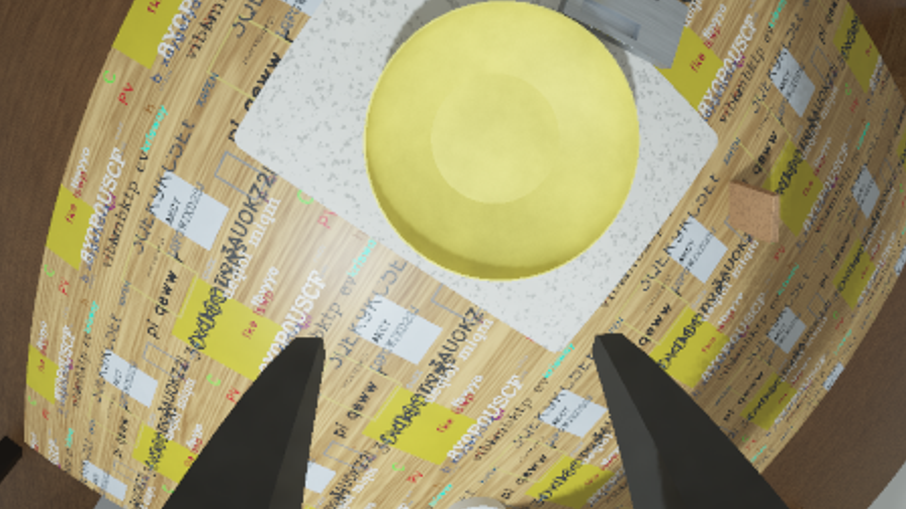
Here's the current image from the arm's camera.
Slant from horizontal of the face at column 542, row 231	39 degrees
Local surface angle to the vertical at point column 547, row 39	46 degrees
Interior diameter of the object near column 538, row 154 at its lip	231 mm
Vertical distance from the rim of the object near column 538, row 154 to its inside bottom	55 mm
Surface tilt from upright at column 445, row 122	89 degrees
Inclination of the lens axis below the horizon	70 degrees
